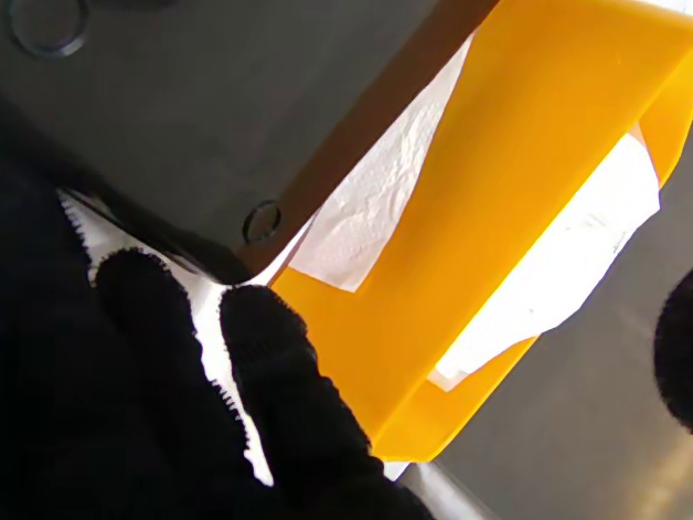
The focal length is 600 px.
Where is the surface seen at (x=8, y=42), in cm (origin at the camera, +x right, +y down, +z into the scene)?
(-5.5, -3.6, 9.2)

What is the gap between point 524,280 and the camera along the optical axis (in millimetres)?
217

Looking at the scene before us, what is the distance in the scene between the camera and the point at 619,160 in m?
0.23

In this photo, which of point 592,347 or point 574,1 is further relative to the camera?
point 592,347

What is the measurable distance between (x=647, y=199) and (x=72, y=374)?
231 mm

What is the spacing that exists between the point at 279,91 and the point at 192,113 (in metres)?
0.03

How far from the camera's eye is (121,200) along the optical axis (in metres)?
0.12

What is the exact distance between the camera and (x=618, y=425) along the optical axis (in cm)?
50.1

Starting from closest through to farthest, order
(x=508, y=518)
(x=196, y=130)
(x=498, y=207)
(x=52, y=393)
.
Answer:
1. (x=52, y=393)
2. (x=196, y=130)
3. (x=498, y=207)
4. (x=508, y=518)

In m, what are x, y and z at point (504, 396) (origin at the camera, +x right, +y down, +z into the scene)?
(0.134, 0.119, 0.544)

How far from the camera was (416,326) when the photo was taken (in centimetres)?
18.0

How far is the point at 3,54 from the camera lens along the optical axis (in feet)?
0.30

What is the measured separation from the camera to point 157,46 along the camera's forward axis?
0.12m

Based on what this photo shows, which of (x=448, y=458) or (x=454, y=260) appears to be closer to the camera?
(x=454, y=260)

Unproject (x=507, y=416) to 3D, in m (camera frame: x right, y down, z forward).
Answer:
(0.134, 0.135, 0.537)

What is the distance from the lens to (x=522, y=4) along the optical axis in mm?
204

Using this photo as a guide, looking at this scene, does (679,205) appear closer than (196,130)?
No

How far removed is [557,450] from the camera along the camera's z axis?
0.51 meters

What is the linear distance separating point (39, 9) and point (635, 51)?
0.16 meters

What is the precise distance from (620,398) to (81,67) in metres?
0.50

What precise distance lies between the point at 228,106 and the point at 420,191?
0.08 meters

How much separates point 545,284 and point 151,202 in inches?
5.85

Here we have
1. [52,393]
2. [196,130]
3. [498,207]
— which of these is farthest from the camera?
[498,207]
